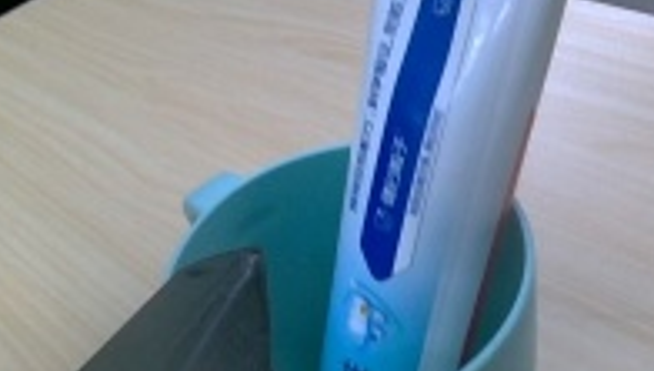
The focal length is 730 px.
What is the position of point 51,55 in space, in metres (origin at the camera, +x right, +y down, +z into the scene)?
(-0.173, -0.082, 0.511)

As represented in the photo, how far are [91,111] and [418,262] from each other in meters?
0.333

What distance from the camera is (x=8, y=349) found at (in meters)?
0.321

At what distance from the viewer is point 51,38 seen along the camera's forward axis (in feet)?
1.740

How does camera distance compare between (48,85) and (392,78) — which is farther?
(48,85)

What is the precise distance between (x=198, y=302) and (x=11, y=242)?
319 millimetres

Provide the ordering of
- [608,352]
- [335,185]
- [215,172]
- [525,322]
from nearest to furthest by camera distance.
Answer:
[525,322]
[335,185]
[608,352]
[215,172]

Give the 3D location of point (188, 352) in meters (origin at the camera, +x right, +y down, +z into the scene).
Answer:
(-0.014, 0.017, 0.075)

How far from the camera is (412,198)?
156 mm

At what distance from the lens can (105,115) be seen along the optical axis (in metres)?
0.441

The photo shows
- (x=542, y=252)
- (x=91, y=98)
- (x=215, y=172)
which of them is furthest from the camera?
(x=91, y=98)

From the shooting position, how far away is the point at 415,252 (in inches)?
6.22

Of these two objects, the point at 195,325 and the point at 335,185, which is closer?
the point at 195,325

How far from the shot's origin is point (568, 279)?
0.886 ft

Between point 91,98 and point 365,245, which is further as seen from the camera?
point 91,98

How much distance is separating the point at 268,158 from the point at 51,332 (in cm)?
12.5

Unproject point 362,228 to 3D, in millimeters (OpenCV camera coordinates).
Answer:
(9, 10, 168)

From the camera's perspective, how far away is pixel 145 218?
0.362 meters

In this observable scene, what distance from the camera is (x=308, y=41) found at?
1.479 ft

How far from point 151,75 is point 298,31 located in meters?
0.091

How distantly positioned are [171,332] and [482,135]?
87 millimetres

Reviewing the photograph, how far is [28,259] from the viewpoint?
36.1 cm

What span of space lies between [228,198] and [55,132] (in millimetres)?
278
